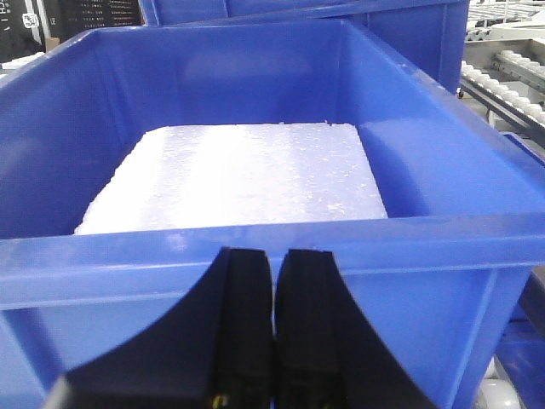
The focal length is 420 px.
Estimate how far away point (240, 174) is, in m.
0.399
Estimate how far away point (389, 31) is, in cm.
59.4
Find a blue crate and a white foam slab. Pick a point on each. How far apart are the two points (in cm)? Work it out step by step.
Blue crate: at (192, 262), depth ≈ 15.3 cm
White foam slab: at (239, 175), depth ≈ 39.7 cm
Offset in the image plane ≈ 3.8 cm
Depth offset = 39.7 - 15.3 = 24.4 cm
Total distance = sqrt(offset in the image plane^2 + depth offset^2) = sqrt(3.8^2 + 24.4^2) = 24.7 cm
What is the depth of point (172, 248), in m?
0.160
